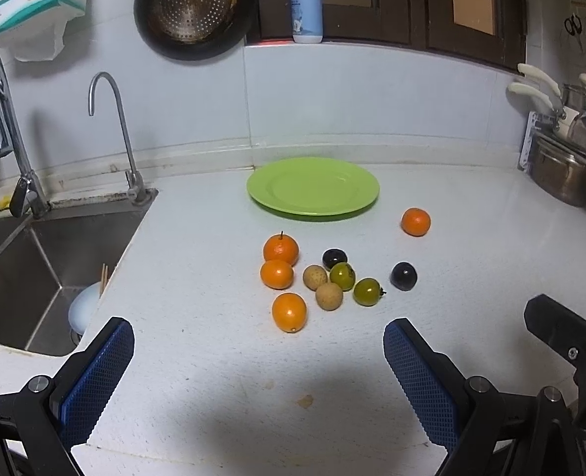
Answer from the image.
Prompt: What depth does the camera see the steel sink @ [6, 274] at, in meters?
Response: I'd say 0.400 meters.

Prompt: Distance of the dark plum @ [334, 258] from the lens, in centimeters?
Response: It's about 32.9 centimeters away.

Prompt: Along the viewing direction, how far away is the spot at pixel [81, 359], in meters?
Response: About 0.068 meters from the camera.

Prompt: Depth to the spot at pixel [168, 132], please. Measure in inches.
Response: Maybe 21.5 inches.

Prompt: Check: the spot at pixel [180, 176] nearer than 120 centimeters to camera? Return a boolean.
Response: True

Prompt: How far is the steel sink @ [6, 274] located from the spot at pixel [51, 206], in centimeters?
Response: About 19.3 centimeters.

